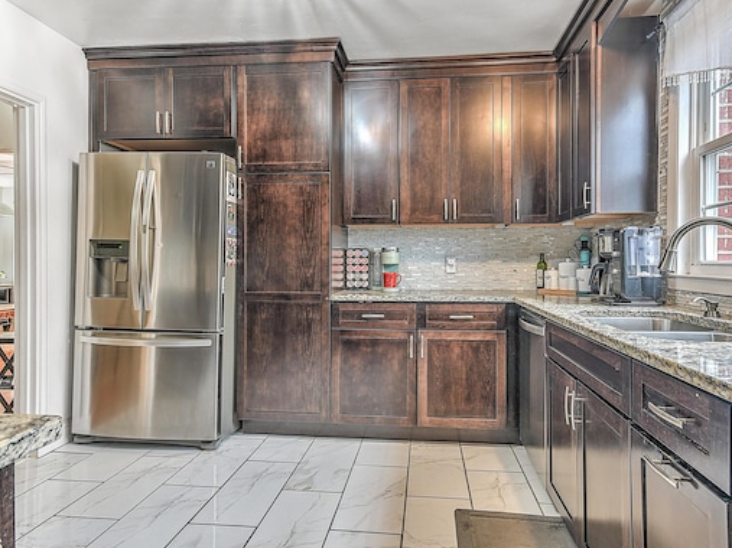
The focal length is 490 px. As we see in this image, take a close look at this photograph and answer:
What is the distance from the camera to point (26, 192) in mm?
2851

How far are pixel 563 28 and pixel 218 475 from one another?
3155 mm

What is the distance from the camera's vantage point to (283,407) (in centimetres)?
311

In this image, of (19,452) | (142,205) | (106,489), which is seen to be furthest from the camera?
(142,205)

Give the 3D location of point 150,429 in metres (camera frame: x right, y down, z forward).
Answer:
(-1.28, 0.92, 2.98)

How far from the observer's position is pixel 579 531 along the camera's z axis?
179 cm

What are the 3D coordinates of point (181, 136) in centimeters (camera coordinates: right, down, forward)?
(-121, -91, 324)

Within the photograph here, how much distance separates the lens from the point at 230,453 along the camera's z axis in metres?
2.90

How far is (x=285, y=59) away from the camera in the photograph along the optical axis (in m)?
3.08

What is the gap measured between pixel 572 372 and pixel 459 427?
128 centimetres

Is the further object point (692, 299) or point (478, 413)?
point (478, 413)

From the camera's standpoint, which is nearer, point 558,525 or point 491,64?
point 558,525

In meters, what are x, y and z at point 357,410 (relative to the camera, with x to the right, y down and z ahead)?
(-0.05, 0.85, 3.06)

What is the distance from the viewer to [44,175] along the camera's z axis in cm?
290

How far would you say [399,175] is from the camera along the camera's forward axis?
326 cm

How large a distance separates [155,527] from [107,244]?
166cm

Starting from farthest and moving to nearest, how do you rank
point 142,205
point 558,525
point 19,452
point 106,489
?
point 142,205 > point 106,489 > point 558,525 > point 19,452

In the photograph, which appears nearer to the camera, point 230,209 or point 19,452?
point 19,452

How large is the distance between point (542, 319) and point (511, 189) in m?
1.16

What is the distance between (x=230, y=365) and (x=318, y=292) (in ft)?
2.33

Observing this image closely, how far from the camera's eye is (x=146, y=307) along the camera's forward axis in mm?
2947

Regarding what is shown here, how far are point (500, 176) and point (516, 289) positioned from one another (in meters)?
0.85

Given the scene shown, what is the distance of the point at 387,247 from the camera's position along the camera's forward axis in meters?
3.61
